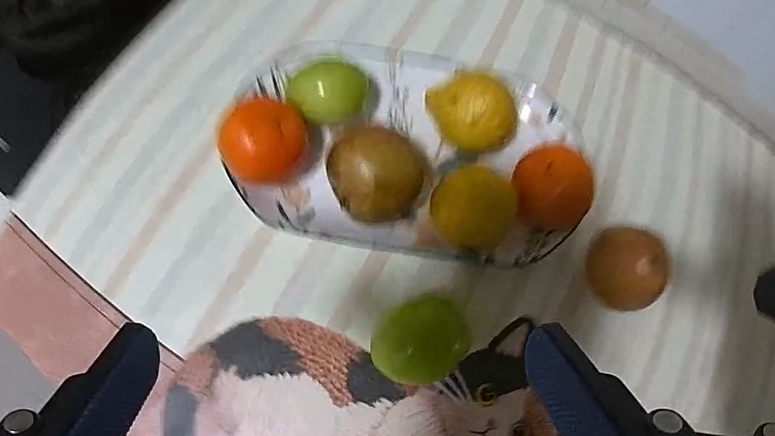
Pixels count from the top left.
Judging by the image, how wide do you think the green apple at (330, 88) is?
0.050 m
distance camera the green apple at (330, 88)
0.304 m
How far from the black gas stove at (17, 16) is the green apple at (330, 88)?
0.395 m
